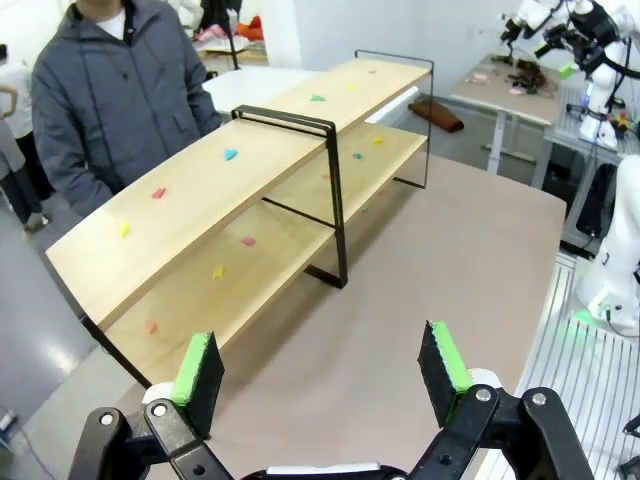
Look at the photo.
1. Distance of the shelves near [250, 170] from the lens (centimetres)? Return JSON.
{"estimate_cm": 46.4}
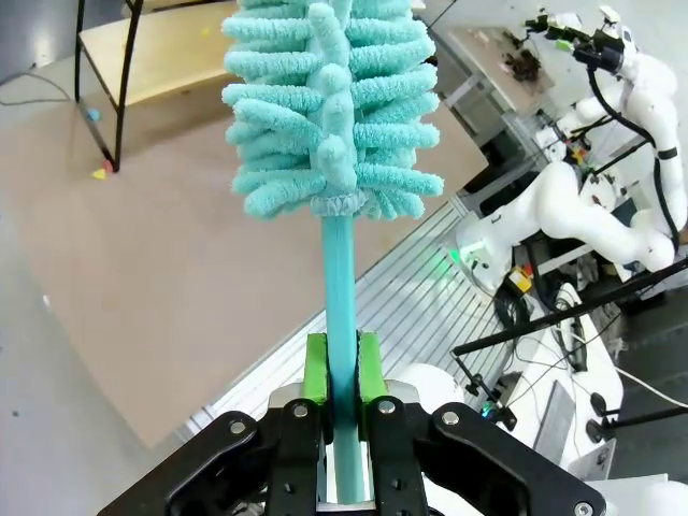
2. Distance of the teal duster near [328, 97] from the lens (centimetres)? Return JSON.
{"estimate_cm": 9.8}
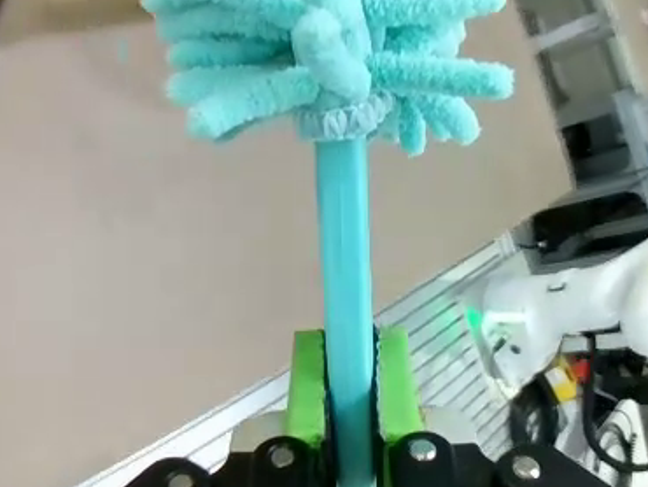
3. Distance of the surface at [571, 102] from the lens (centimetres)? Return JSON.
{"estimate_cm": 307.6}
